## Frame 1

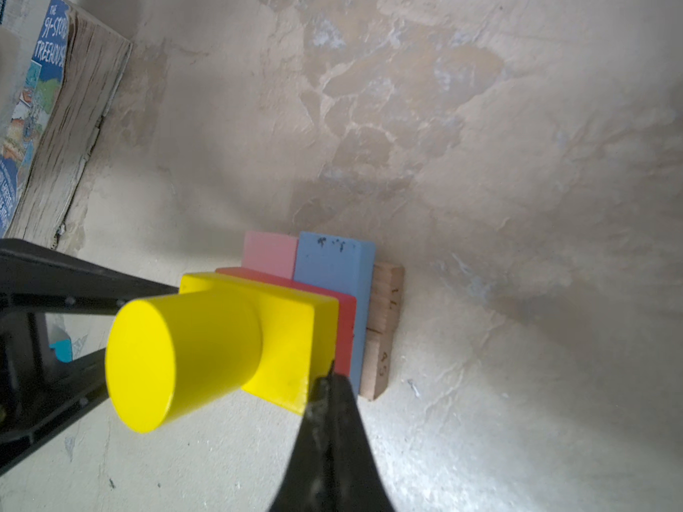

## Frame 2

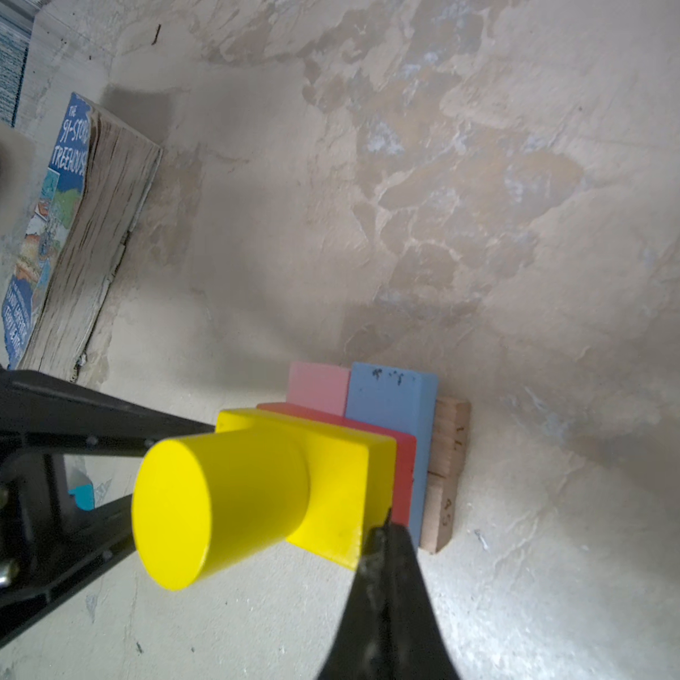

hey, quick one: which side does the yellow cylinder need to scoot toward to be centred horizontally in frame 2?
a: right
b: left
a
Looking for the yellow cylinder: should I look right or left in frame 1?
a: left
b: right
a
